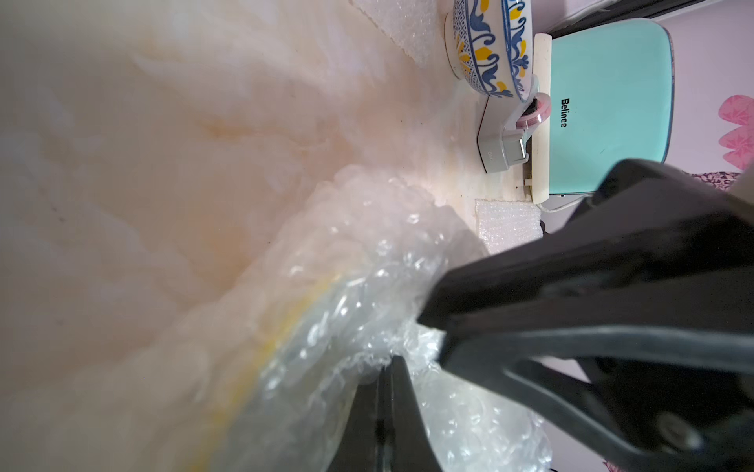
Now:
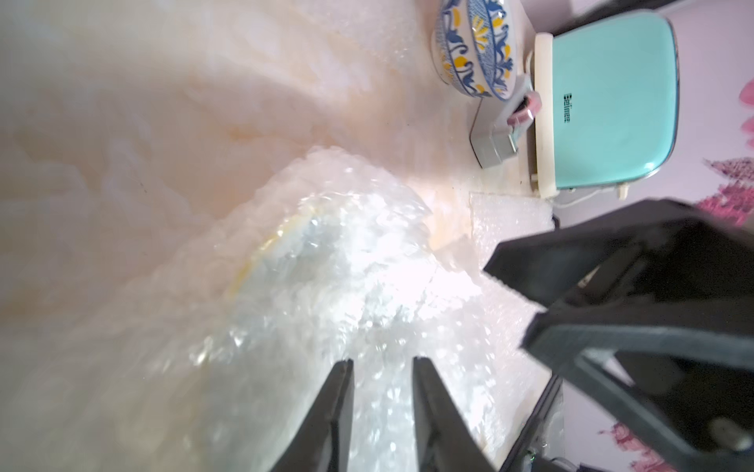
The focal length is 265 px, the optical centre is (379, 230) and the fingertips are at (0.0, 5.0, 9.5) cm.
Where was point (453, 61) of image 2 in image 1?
[474, 52]
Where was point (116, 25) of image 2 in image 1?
out of view
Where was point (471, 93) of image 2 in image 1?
[488, 91]
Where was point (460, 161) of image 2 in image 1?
[468, 166]
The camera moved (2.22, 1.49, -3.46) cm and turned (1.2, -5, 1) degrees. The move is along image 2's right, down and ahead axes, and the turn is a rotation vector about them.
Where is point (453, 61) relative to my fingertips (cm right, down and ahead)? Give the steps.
Same point in image 1: (474, 52)
Lens distortion: small
Without the rotation = (474, 52) rotated by (-1.2, 5, -1) degrees = (496, 52)
Parallax in x = 496 - 453 = 43 px
Pixels from centre = 496 - 379 = 117 px
Depth = (focal length · move right - pixels from centre · move ahead) / parallax = (265 · 2.22 - 117 · (-3.46)) / 43 = (588.3 - (-404.82)) / 43 = 993.12 / 43 = 23.1 cm
Right of the camera ≈ 6.5 cm
Down from the camera ≈ -13.8 cm
Offset = (right, down, depth) - fingertips = (6.5, -13.8, 23.1) - (0.0, 5.0, 9.5) = (6.5, -18.8, 13.6) cm
Would the fingertips close on that exact spot? no
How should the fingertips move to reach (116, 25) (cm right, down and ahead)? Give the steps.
Same point in image 1: out of view, so can't triangulate
Depth ≈ 9.8 cm
Right of the camera ≈ -9.8 cm
Down from the camera ≈ -7.1 cm
Offset = (right, down, depth) - fingertips = (-9.8, -7.1, 9.8) - (0.0, 5.0, 9.5) = (-9.8, -12.1, 0.3) cm
Would the fingertips close on that exact spot? no
